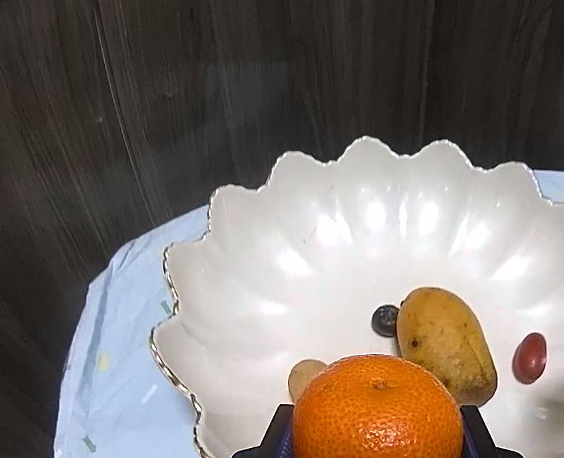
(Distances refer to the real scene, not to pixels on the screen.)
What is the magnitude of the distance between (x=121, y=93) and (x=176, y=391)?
0.863ft

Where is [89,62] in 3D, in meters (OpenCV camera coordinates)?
(-0.174, -0.150, 0.313)

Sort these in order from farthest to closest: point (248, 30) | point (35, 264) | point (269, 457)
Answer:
1. point (248, 30)
2. point (35, 264)
3. point (269, 457)

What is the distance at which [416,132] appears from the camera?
629mm

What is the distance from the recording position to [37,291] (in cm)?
36.4

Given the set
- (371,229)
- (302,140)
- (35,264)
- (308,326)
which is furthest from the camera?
(302,140)

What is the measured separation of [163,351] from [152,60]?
0.924 feet

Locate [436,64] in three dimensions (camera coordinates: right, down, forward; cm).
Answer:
(21.4, -25.7, 55.4)

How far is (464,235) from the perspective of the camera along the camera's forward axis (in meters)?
0.29

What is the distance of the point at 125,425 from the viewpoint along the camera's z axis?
0.709 ft

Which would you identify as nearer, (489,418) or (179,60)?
(489,418)

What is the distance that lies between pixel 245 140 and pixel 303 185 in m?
0.17

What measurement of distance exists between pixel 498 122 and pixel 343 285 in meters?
0.39

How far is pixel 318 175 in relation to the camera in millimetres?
306

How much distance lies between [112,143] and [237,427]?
29.3cm

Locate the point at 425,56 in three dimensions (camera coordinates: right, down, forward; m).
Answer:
(0.197, -0.269, 0.555)

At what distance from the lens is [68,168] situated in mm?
344

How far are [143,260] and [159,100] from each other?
0.498ft

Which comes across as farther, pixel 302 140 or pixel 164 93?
pixel 302 140

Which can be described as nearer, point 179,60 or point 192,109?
point 179,60

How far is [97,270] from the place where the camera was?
0.40m

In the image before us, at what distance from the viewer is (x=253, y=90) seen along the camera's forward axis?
1.407 ft

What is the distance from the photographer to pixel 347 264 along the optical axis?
29.3 centimetres
